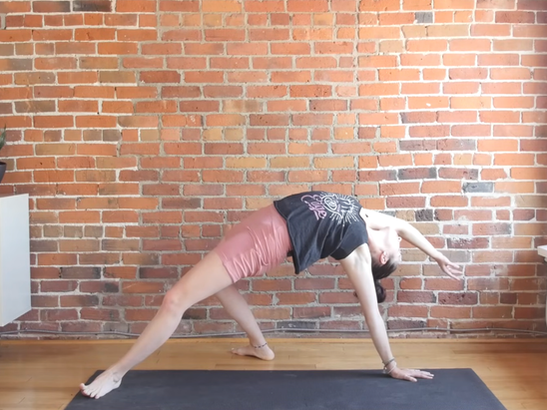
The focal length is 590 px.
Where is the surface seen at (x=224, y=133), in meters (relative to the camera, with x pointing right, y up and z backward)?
(-0.32, 0.46, -3.80)

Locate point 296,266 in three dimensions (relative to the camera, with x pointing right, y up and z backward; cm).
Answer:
(12, -31, -295)

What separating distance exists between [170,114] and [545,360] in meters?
2.72

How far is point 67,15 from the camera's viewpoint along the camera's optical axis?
3.79 meters

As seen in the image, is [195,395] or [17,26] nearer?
[195,395]

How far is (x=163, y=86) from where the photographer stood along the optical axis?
3795 millimetres

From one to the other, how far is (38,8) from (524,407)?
3.61 metres

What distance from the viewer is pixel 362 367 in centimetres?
331

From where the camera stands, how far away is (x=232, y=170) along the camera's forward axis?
3.81 m

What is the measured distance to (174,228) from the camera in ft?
12.6

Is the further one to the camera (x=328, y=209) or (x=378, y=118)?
(x=378, y=118)

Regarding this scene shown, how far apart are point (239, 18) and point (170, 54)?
49 centimetres

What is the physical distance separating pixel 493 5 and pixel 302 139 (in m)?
1.47

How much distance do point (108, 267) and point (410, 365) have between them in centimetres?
199

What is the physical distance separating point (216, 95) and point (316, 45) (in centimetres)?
71

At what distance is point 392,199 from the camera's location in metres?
3.78

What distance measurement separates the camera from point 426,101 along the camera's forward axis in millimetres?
3743

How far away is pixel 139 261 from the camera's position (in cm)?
387

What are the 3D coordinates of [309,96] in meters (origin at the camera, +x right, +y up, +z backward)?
(0.23, 0.69, -3.77)

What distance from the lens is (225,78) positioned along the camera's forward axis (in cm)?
378

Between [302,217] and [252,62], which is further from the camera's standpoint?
[252,62]
